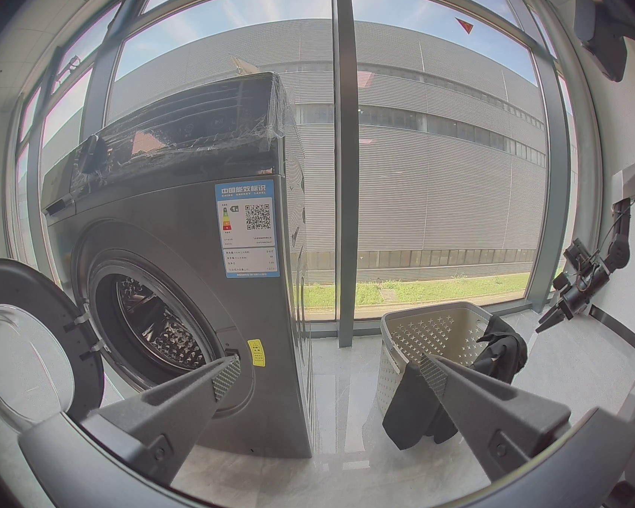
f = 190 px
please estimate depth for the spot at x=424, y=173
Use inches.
Approximately 28.7 in.
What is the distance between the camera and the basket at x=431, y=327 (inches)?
Approximately 21.2 in.
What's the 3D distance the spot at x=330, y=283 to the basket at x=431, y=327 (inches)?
Approximately 17.6 in.
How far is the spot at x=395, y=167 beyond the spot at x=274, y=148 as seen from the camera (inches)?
Approximately 22.1 in.
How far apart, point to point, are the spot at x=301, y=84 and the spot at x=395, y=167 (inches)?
Approximately 21.3 in.
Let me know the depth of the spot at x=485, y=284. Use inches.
Approximately 35.3 in.
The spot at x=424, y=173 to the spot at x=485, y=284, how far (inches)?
Approximately 30.0 in.
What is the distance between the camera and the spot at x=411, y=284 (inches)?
Approximately 35.0 in.
